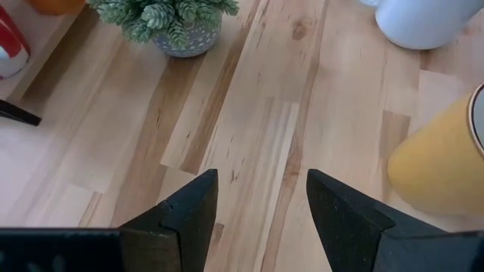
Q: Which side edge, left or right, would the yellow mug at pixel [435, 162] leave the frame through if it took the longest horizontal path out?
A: left
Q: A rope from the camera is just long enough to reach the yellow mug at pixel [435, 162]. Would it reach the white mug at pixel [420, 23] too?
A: no
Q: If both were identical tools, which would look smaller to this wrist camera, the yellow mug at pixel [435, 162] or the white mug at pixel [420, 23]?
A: the white mug
